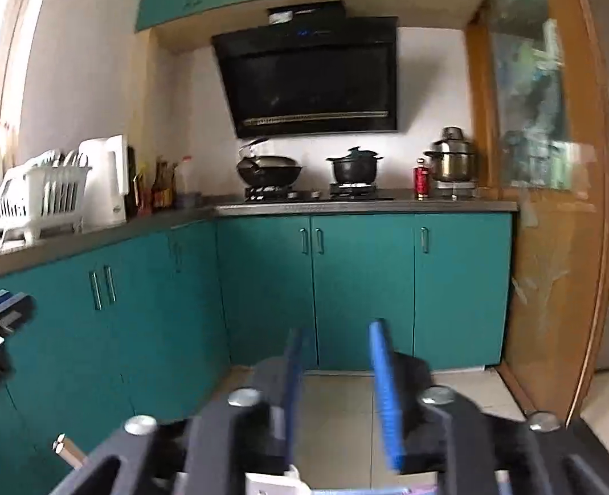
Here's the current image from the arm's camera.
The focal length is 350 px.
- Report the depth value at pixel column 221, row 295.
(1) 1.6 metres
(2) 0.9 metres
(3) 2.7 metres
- 1
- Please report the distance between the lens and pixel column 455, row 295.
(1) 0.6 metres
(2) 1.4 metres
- 2
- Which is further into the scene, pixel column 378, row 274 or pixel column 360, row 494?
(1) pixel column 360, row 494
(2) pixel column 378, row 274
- 2
